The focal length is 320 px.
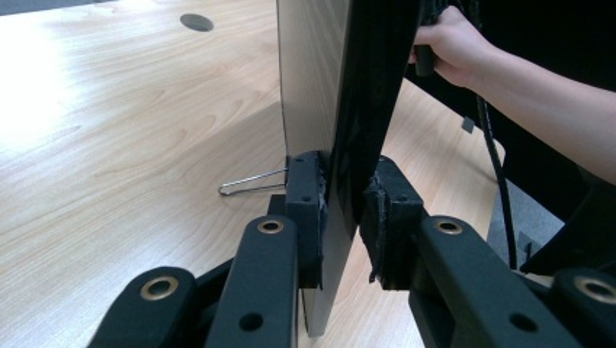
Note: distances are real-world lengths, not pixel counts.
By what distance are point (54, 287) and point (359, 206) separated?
234mm

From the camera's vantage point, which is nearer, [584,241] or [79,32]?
[79,32]

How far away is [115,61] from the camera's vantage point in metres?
0.370

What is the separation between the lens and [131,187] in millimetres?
279

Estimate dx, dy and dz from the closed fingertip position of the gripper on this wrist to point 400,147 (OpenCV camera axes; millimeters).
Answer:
(124, -41, 346)

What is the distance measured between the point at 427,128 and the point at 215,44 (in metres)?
0.355

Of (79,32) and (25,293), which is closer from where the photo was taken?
(25,293)

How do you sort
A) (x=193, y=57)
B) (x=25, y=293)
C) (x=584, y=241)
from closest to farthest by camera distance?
(x=25, y=293) → (x=193, y=57) → (x=584, y=241)

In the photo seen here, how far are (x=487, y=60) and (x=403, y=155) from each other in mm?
155

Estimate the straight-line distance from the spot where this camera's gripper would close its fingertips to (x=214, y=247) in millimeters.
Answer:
194

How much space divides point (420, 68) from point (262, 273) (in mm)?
447

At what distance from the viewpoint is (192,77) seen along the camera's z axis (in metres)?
0.399

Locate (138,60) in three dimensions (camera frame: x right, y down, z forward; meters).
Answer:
(-0.208, -0.140, 0.385)

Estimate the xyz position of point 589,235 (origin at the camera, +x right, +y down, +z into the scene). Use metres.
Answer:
(0.401, 0.088, 0.446)

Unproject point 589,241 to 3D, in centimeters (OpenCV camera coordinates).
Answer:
(40.4, 9.7, 45.0)

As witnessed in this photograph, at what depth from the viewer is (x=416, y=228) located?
79 millimetres

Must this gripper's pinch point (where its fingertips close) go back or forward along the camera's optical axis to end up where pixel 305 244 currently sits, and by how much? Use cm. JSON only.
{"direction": "back", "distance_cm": 3.0}

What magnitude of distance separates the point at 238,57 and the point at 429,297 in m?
0.454

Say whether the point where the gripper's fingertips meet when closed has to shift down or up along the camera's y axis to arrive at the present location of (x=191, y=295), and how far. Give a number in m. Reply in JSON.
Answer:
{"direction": "down", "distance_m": 0.021}

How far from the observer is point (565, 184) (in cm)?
125.7

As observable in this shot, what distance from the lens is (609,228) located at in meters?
0.418

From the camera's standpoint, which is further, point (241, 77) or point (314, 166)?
point (241, 77)

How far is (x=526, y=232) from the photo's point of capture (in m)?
1.454

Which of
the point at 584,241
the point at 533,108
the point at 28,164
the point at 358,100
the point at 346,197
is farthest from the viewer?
the point at 584,241

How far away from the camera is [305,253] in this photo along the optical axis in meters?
0.082

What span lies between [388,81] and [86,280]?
0.829 feet

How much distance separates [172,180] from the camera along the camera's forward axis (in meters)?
0.297
